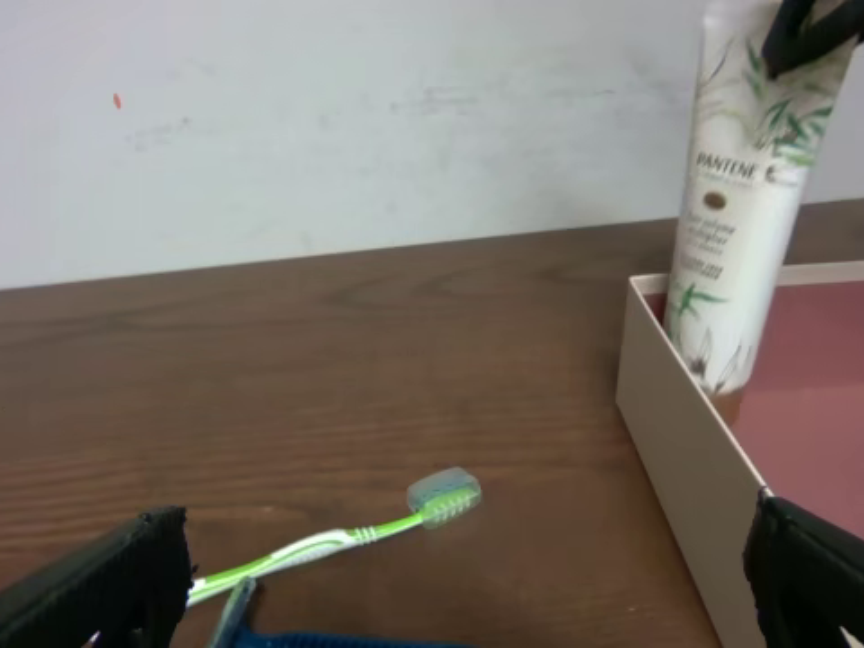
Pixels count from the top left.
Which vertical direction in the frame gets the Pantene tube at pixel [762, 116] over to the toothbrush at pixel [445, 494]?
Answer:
down
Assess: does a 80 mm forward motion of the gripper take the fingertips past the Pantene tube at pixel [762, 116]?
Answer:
no
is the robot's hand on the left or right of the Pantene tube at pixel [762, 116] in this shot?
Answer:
left
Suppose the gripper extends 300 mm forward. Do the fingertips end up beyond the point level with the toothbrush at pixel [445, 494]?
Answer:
yes
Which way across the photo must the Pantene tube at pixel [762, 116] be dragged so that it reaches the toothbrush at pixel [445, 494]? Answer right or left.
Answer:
left
